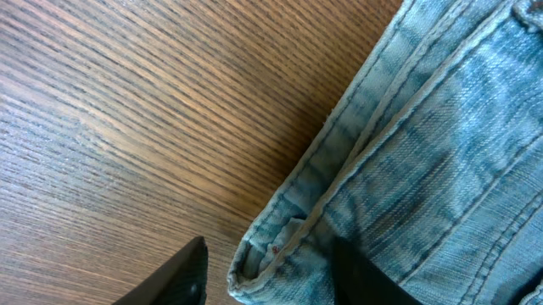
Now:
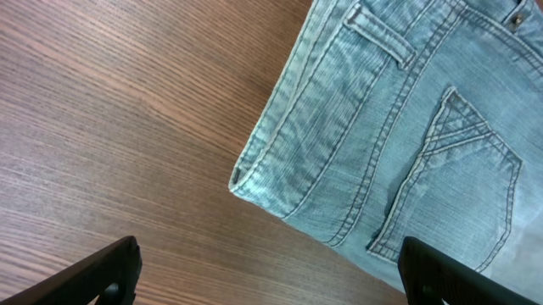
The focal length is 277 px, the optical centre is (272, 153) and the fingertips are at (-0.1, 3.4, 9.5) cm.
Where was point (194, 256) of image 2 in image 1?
out of view
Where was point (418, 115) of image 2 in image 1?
out of view
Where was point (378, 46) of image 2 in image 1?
out of view
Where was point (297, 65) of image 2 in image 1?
[380, 81]
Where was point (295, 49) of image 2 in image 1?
[382, 47]
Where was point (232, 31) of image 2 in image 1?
out of view
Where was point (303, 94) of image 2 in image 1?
[381, 151]
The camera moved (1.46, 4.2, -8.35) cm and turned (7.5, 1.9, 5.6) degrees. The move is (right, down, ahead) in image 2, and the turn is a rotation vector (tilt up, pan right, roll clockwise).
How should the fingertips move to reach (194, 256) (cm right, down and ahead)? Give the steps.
In image 1: out of view, so can't triangulate
Depth ≈ 21.0 cm
Right of the camera = (x - centre x) × depth / focal length = (194 - 272) × 21.0 / 277 = -5.9 cm
Down from the camera = (y - centre y) × depth / focal length = (256 - 153) × 21.0 / 277 = 7.8 cm
Offset = (right, down, depth) - fingertips = (-5.9, 7.8, 21.0) - (-0.1, 3.4, 9.5) = (-5.8, 4.4, 11.5) cm
Between the fingers? no
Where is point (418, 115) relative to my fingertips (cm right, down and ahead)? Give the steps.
In image 1: out of view, so can't triangulate
Depth ≈ 19.9 cm
Right of the camera = (x - centre x) × depth / focal length = (418 - 272) × 19.9 / 277 = 10.5 cm
Down from the camera = (y - centre y) × depth / focal length = (115 - 153) × 19.9 / 277 = -2.7 cm
Offset = (right, down, depth) - fingertips = (10.5, -2.7, 19.9) - (-0.1, 3.4, 9.5) = (10.6, -6.1, 10.4) cm
Between the fingers? no
